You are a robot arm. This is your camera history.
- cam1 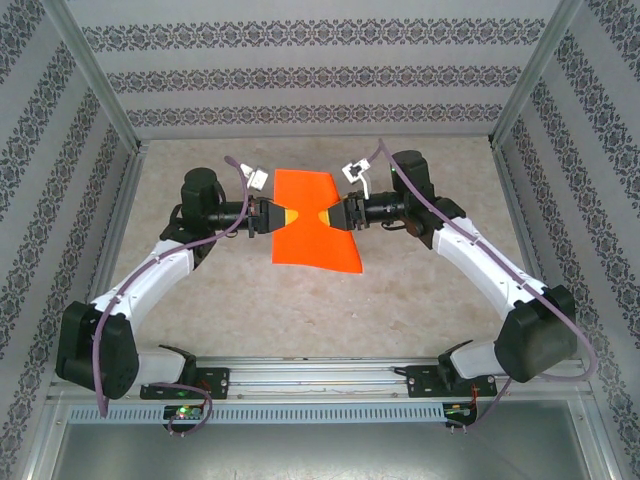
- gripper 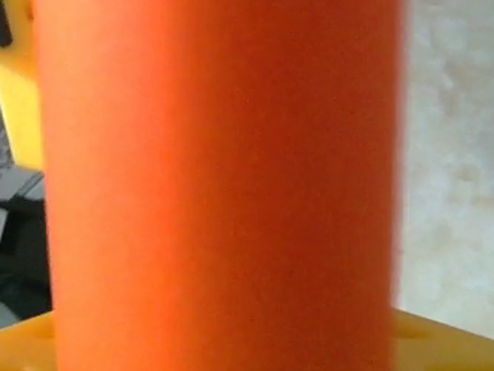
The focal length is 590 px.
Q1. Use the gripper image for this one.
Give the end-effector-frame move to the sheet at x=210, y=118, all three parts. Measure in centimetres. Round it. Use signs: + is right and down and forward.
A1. [0, -5, -2]

